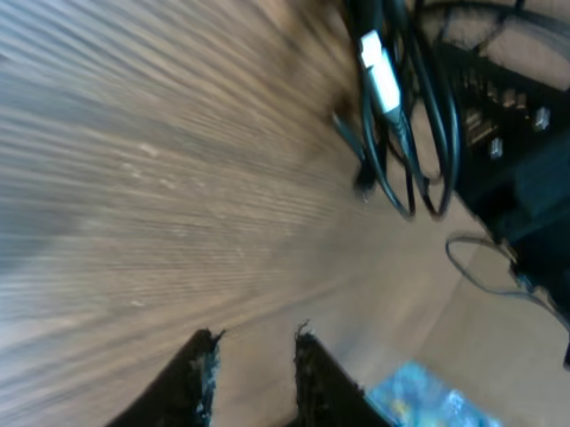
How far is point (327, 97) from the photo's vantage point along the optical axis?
0.227 m

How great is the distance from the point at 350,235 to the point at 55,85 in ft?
0.869

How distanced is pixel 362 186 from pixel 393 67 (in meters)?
0.126

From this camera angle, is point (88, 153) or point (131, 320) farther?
point (131, 320)

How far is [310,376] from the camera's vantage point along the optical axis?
72 mm

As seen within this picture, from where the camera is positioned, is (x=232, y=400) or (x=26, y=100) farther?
(x=232, y=400)

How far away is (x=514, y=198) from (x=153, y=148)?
170 millimetres

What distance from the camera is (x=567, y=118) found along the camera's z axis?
0.176 m

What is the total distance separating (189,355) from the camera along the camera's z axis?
0.076m

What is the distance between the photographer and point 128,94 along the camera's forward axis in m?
0.137

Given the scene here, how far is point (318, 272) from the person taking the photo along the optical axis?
12.89 inches

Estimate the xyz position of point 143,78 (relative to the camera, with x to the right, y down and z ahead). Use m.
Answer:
(-0.052, -0.050, 0.139)

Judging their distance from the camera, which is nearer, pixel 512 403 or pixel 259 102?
pixel 259 102

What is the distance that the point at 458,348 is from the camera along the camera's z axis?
90.6 cm

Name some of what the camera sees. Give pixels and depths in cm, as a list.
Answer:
- white plug [378, 71]: 19.9 cm

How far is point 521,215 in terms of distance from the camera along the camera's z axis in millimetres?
195

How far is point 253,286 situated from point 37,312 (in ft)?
0.451

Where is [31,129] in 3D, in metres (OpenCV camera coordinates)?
(-0.082, -0.027, 0.118)
